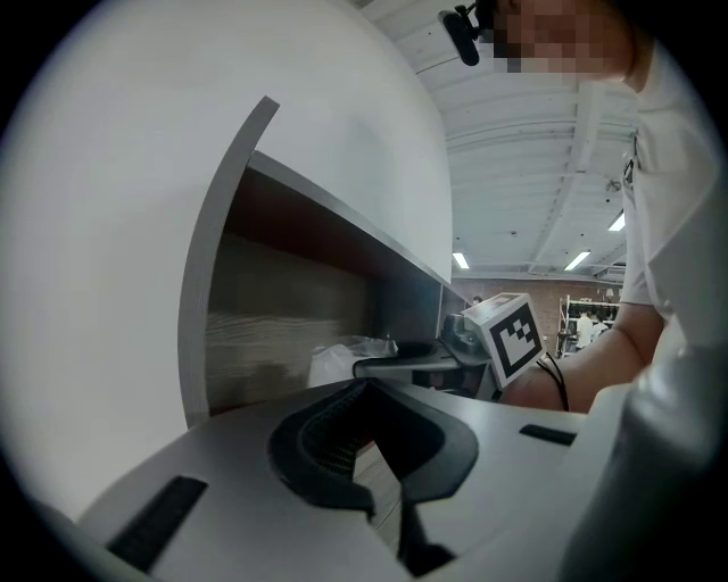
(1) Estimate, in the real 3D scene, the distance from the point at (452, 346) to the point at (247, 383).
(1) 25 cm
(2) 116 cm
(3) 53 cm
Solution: 1
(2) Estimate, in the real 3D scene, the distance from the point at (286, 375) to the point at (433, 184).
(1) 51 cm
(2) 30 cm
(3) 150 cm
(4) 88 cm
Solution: 4
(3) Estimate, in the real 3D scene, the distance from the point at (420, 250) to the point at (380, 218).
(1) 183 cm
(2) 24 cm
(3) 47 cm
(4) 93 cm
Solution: 2
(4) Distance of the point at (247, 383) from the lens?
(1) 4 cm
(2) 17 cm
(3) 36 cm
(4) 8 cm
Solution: 2
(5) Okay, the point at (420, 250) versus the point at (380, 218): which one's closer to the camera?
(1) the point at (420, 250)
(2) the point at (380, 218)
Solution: 2
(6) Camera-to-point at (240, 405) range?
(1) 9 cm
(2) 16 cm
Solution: 2
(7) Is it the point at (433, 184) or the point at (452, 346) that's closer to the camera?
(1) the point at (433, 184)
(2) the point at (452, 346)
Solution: 2
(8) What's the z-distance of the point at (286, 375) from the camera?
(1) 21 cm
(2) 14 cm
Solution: 1
